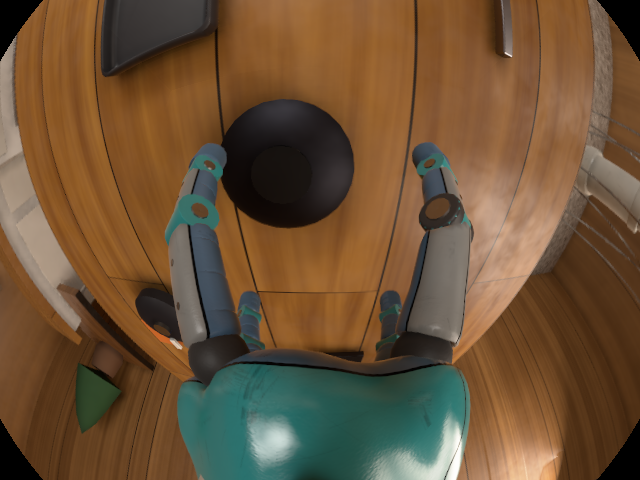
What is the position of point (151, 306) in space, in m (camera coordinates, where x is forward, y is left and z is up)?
(0.218, 0.217, -0.086)

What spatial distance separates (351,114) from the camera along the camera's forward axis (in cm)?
13.7

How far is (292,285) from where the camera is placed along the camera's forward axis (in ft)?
0.779

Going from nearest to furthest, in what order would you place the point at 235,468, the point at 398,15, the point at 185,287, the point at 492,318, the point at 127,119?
the point at 235,468, the point at 185,287, the point at 398,15, the point at 127,119, the point at 492,318

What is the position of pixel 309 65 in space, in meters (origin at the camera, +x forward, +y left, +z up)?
(0.115, 0.007, 0.116)

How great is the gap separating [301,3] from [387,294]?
8.48 inches

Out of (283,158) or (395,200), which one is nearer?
(283,158)

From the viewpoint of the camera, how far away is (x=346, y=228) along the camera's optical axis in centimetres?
19.4

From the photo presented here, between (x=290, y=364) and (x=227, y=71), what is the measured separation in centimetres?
17.2

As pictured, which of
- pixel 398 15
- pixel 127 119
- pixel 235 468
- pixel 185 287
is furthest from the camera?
pixel 127 119

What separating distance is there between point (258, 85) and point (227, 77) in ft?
0.081

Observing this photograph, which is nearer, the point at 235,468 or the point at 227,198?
the point at 235,468

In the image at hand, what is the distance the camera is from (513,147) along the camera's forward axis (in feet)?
0.454

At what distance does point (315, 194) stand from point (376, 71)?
9.8cm

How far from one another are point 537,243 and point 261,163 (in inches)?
14.18

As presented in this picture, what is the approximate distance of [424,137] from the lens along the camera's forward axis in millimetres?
144

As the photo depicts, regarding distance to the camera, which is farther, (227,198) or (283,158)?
(227,198)

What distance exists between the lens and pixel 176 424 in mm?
722

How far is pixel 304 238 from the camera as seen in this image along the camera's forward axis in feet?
0.656

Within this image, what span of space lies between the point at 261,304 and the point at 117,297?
30.2cm

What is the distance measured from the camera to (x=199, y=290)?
46mm

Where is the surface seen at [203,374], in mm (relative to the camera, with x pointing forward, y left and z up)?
(37, 25, -29)

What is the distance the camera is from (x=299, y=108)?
106 mm
